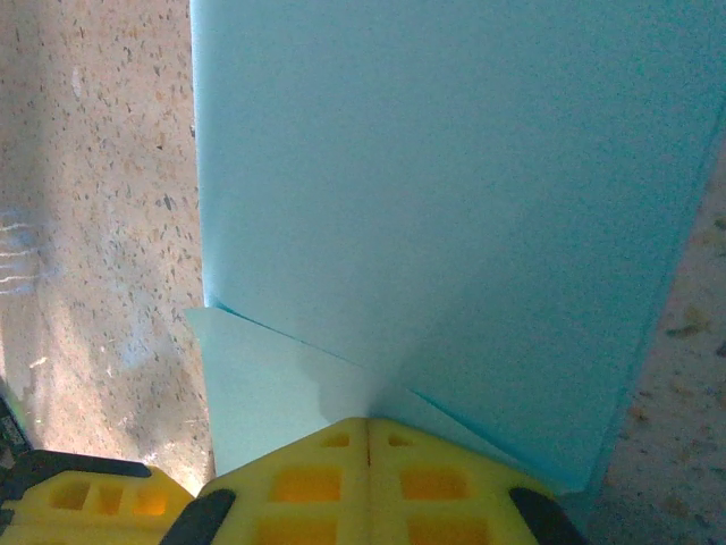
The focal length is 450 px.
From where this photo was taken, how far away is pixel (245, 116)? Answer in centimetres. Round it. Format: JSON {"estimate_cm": 10}
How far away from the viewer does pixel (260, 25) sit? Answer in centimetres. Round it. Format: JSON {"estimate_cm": 9}
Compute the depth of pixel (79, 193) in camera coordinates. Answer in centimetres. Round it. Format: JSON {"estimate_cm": 18}
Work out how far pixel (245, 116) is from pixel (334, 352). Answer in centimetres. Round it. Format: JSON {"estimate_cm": 6}
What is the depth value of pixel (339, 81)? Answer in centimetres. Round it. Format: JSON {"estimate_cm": 8}
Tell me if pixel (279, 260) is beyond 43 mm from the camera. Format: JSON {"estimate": true}
